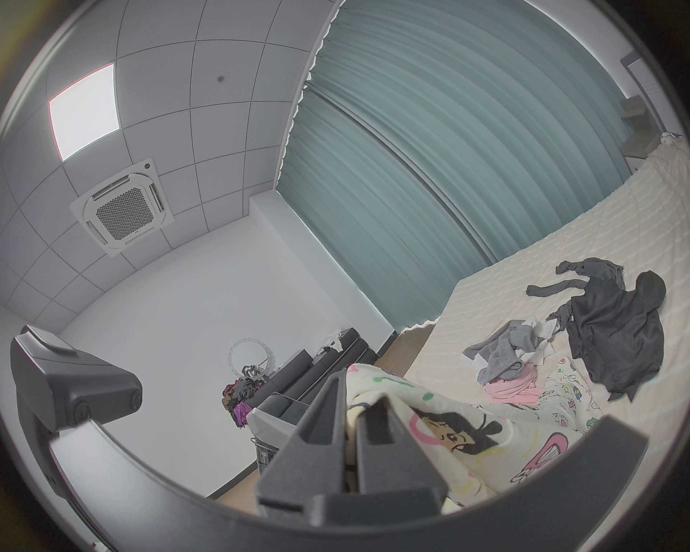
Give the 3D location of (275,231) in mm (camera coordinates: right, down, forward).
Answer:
(-950, -614, 2432)

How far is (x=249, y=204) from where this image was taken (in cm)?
258.7

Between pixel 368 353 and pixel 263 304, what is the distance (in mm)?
1499

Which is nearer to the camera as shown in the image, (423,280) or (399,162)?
(399,162)

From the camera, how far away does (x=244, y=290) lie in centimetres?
229.9

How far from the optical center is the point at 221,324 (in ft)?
6.561

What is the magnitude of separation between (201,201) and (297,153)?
1.340 meters

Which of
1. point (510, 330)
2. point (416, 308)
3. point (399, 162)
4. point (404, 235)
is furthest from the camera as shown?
point (416, 308)

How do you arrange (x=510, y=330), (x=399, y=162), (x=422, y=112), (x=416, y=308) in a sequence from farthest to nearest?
(x=416, y=308) > (x=399, y=162) > (x=422, y=112) > (x=510, y=330)

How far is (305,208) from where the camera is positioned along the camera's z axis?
2498 millimetres

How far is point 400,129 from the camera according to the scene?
1199 mm

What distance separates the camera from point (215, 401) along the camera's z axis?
5.248 ft

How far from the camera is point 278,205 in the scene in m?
2.612

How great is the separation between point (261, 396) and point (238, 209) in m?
2.535

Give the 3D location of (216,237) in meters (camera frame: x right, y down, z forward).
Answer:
(-1.912, -0.587, 2.417)

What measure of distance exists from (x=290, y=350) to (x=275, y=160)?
2.556 metres

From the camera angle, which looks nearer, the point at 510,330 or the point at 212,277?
the point at 510,330

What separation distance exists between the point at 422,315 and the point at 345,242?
1.281 m

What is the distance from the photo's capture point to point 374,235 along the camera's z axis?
1960 mm

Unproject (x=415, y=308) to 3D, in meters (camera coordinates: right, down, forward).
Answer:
(0.828, 0.377, 2.077)

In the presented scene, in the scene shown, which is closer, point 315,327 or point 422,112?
point 422,112

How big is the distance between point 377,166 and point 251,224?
215.7 cm

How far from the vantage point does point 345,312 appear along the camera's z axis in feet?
7.719
